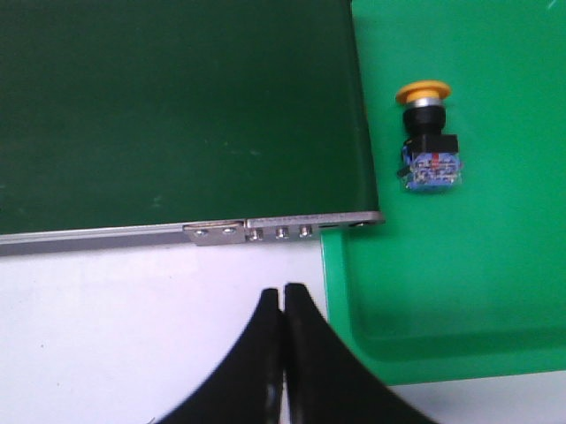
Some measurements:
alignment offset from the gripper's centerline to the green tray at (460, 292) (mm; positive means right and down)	[122, 96]
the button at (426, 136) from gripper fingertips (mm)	222
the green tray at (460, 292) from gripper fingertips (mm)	228
